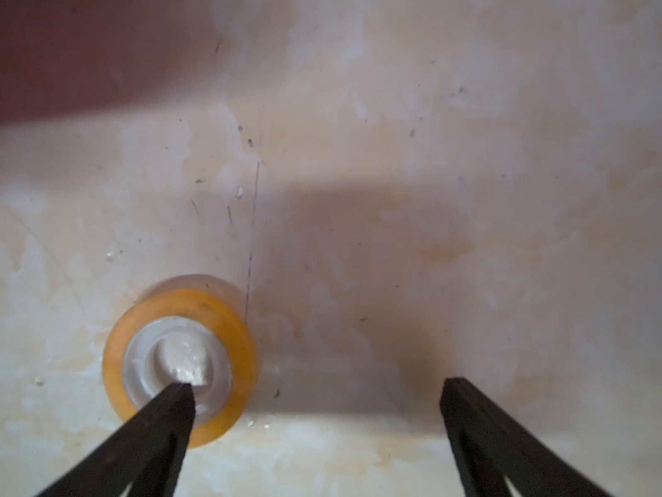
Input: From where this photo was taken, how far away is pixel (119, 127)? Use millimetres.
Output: 97 millimetres
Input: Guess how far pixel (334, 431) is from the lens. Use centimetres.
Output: 11.3 centimetres
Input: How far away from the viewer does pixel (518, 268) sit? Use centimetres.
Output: 10.9 centimetres
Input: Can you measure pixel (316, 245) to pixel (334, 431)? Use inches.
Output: 2.8 inches
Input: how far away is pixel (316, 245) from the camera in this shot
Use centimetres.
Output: 10.5 centimetres
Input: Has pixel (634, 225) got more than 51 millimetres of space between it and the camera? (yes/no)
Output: yes
